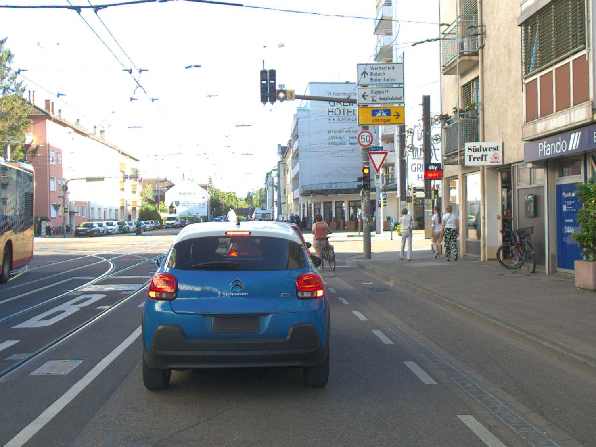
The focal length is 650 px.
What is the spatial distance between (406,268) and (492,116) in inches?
193

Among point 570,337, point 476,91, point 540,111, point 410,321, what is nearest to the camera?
point 570,337

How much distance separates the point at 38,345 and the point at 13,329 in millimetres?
1344

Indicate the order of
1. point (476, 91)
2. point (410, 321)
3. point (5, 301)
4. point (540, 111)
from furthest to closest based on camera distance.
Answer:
point (476, 91) → point (540, 111) → point (5, 301) → point (410, 321)

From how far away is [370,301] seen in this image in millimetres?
12338

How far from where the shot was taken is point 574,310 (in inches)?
366

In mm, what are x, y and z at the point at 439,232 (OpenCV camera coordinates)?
(4678, 287, 21426)

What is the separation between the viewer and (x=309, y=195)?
239 feet

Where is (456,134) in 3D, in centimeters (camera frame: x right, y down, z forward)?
(484, -260, 1979)

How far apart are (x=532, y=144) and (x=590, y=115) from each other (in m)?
2.85

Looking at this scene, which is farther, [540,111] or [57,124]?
[57,124]

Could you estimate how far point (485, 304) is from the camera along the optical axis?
407 inches

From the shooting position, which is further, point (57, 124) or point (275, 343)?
point (57, 124)

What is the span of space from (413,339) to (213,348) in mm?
3839

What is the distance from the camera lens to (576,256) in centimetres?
1388

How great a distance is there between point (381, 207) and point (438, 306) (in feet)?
186

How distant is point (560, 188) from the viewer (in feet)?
47.6

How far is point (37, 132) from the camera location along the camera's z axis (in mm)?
68798

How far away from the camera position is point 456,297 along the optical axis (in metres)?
11.4

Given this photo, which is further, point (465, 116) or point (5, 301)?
point (465, 116)

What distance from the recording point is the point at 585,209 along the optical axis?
455 inches

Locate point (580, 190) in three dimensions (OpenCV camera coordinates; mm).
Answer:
(5118, -566, 11734)

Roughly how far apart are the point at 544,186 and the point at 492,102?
3894mm
